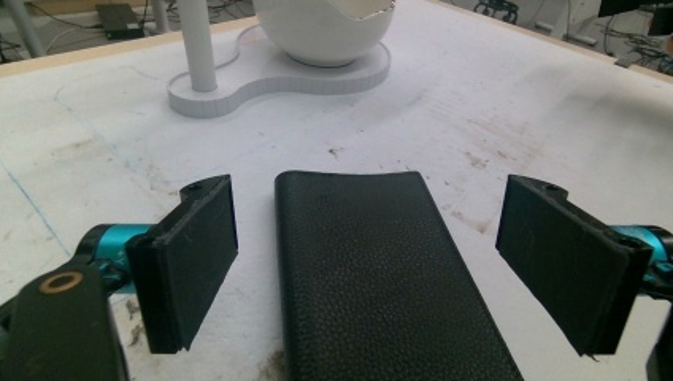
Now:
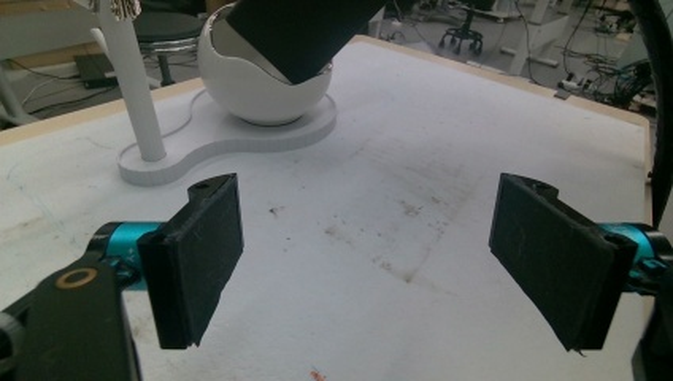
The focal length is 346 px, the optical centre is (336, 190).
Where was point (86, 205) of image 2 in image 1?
[137, 131]
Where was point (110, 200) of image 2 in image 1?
[161, 128]
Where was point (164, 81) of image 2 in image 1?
hidden
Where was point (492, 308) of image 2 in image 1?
hidden
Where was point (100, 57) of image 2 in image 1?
[123, 8]
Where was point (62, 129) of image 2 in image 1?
[105, 57]
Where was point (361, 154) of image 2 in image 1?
[418, 104]
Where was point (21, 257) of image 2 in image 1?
[77, 176]
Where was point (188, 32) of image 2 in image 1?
out of view
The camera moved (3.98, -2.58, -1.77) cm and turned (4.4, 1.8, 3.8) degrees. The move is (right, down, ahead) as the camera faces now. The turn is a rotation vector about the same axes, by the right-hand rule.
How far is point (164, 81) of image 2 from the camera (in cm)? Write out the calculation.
Same point in image 1: hidden, so can't triangulate
Estimated depth: about 125.0 cm
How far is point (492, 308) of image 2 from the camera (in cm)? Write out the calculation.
Same point in image 1: hidden, so can't triangulate
Estimated depth: about 22.9 cm
